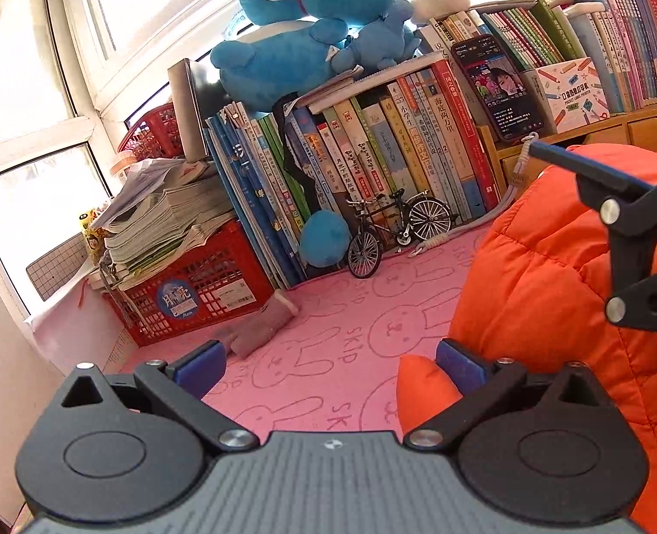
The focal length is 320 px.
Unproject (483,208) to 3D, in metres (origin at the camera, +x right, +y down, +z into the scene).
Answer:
(0.225, -0.085, 0.427)

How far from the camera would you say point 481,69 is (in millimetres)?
344

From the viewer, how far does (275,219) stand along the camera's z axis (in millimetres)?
443

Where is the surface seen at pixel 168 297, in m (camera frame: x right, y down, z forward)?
(-0.283, 0.054, 0.521)

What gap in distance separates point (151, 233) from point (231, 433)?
0.43 metres

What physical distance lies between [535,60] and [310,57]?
1.124ft

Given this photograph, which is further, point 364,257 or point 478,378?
point 364,257

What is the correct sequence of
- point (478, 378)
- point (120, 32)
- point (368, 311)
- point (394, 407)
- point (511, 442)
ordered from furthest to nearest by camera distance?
1. point (120, 32)
2. point (368, 311)
3. point (394, 407)
4. point (478, 378)
5. point (511, 442)

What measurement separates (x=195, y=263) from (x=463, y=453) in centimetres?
49.1

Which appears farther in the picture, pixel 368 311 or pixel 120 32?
pixel 120 32

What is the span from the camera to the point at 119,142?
65.7cm

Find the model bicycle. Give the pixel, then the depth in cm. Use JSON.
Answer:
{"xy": [400, 236], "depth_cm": 42.4}

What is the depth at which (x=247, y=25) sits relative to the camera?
0.43 m

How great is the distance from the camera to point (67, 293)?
0.45 metres

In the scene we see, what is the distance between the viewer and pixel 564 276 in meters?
0.09

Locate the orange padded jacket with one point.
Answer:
(550, 289)

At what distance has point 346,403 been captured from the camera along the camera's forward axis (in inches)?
9.39

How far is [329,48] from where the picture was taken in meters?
0.37

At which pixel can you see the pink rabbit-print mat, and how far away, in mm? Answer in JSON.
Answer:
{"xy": [334, 353], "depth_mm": 305}

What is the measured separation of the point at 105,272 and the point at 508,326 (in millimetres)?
611
